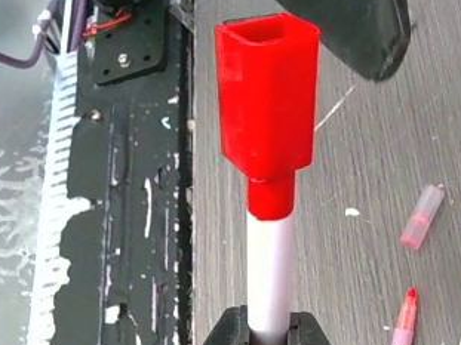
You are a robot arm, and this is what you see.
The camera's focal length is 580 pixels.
[INFO] the red cap @ column 267, row 55 distance to camera (centimeters): 8.5
[INFO] the red cap @ column 267, row 55 measured length (centimeters): 3.4
[INFO] width across the red cap @ column 267, row 55 (centimeters): 1.5
